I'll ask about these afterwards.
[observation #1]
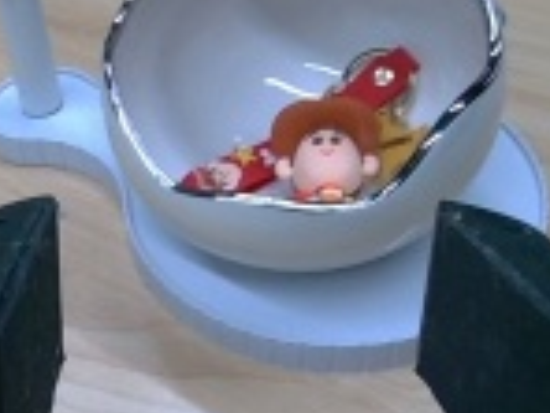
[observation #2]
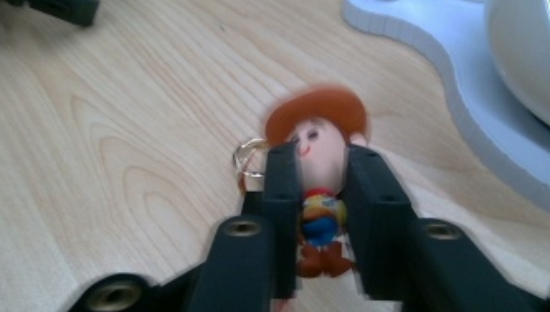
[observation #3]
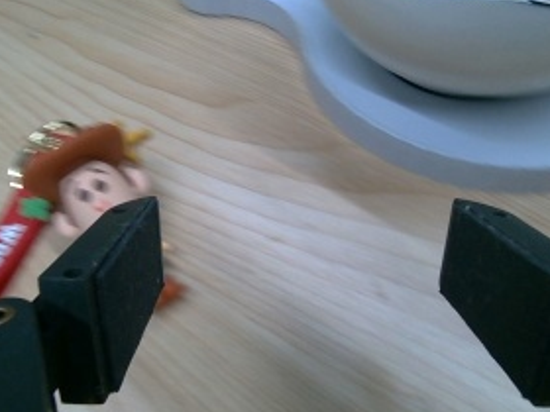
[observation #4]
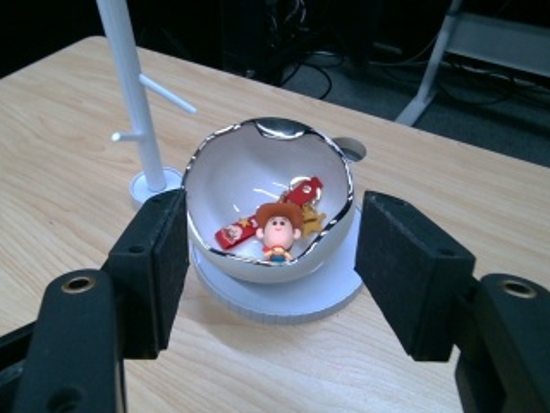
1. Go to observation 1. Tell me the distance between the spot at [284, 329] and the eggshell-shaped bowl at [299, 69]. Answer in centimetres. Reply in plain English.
distance from the spot at [284, 329] to the eggshell-shaped bowl at [299, 69] is roughly 12cm
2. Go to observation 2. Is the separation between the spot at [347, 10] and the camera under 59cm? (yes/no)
yes
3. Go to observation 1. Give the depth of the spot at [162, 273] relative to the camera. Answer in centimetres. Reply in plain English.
The z-distance from the camera to the spot at [162, 273] is 30cm.
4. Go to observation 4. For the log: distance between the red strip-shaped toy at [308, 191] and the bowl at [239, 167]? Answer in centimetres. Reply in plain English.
A straight line from the red strip-shaped toy at [308, 191] to the bowl at [239, 167] would be 7cm long.
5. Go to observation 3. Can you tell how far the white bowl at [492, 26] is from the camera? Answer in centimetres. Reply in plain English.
The picture puts the white bowl at [492, 26] at a depth of 12cm.
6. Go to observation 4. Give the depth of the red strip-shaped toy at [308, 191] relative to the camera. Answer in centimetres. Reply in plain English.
Seen from the camera, the red strip-shaped toy at [308, 191] lies at a depth of 34cm.
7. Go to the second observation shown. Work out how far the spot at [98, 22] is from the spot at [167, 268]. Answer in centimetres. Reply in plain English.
The spot at [98, 22] and the spot at [167, 268] sit about 21cm from each other.
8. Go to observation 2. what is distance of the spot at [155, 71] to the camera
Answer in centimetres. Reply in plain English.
The camera is separated from the spot at [155, 71] by 24cm.
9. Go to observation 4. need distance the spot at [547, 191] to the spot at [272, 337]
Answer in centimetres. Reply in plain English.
The direct distance between the spot at [547, 191] and the spot at [272, 337] works out to 34cm.
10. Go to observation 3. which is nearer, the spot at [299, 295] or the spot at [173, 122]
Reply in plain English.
Of the spot at [299, 295] and the spot at [173, 122], the camera is closer to the spot at [299, 295].
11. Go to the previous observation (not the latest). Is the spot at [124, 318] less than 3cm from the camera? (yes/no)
no
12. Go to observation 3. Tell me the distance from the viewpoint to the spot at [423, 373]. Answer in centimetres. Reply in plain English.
The spot at [423, 373] has a depth from the camera of 13cm.
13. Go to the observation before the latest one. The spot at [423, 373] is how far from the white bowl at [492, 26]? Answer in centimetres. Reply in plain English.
The 3D distance between the white bowl at [492, 26] and the spot at [423, 373] comes to 10cm.
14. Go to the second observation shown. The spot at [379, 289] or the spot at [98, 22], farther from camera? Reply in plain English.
In terms of distance to the camera, between the spot at [379, 289] and the spot at [98, 22] the larger belongs to the spot at [98, 22].
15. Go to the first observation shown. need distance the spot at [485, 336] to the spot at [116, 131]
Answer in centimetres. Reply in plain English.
The spot at [485, 336] and the spot at [116, 131] are 19cm apart.
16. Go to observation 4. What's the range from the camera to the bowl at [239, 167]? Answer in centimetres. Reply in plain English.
The bowl at [239, 167] lies at roughly 35cm from the camera.
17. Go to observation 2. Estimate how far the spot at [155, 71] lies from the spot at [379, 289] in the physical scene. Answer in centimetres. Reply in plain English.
The Euclidean distance from the spot at [379, 289] to the spot at [155, 71] measures 21cm.
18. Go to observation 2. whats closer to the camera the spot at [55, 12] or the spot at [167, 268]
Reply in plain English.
Of the spot at [55, 12] and the spot at [167, 268], nearest the camera position is the spot at [167, 268].
